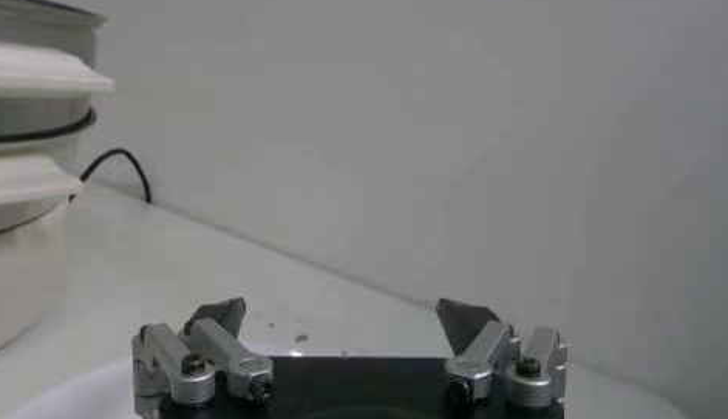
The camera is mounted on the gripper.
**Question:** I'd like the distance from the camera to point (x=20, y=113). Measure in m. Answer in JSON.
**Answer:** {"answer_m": 0.257}

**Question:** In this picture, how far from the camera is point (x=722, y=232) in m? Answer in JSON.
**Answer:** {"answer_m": 0.482}

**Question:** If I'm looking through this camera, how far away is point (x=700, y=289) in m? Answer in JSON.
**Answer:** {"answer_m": 0.497}

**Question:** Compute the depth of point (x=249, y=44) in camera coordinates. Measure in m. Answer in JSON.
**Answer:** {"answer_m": 0.558}

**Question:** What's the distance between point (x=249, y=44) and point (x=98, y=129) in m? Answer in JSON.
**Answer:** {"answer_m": 0.246}

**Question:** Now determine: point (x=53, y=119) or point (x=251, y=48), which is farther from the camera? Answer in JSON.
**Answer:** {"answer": "point (x=251, y=48)"}

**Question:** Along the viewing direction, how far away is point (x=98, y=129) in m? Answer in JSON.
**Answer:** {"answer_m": 0.633}

